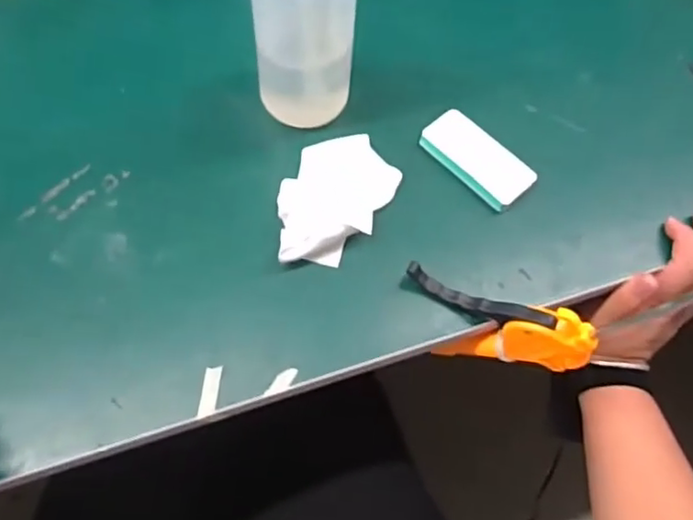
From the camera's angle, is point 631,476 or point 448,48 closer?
point 631,476

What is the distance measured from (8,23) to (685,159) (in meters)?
0.602

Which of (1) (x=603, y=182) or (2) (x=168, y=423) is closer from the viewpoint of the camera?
(2) (x=168, y=423)

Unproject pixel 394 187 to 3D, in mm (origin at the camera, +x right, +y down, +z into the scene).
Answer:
(37, -59, 476)

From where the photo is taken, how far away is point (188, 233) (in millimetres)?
458

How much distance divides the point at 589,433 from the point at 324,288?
9.42 inches

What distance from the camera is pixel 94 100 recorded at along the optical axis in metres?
0.502

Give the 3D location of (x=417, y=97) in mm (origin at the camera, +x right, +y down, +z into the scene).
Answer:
(61, -143, 519)

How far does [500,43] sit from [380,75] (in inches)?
4.93

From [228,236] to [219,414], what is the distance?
0.131 meters

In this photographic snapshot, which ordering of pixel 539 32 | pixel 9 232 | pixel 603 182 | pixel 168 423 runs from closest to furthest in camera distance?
pixel 168 423 < pixel 9 232 < pixel 603 182 < pixel 539 32

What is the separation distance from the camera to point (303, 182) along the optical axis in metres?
0.455

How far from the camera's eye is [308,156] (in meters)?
0.471

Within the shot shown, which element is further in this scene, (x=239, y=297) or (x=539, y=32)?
(x=539, y=32)

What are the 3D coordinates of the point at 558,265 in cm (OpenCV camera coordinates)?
(15.9, 0.2, 46.3)

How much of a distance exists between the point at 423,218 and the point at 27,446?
31.1 cm

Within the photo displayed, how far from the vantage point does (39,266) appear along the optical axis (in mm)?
437

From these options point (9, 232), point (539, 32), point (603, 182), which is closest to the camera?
point (9, 232)

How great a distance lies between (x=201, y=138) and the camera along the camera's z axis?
50.2 centimetres

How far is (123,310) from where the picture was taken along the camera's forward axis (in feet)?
1.405

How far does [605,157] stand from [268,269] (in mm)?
302

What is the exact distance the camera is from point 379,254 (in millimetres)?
454

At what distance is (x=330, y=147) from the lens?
1.560 feet
